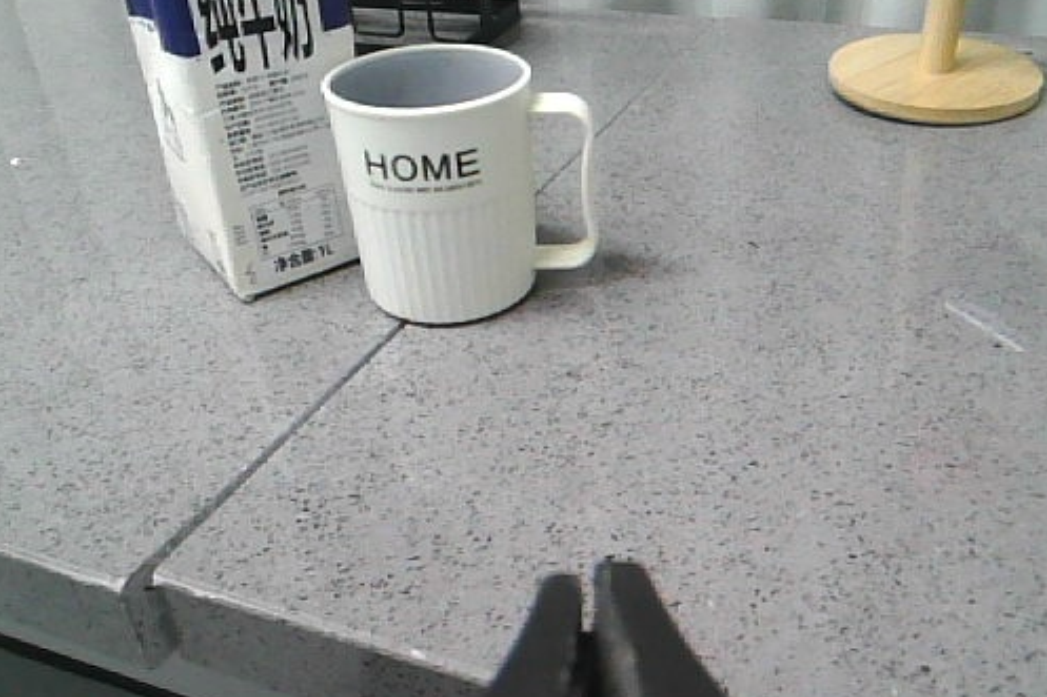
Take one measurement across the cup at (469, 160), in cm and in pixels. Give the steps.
True size ~ 11.5 cm
Edges: (443, 46), (503, 308)
Size in pixels = sqrt((503 - 443)**2 + (308 - 46)**2) = 269 px
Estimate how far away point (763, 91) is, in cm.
65.8
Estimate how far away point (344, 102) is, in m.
0.391
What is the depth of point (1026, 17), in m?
0.760
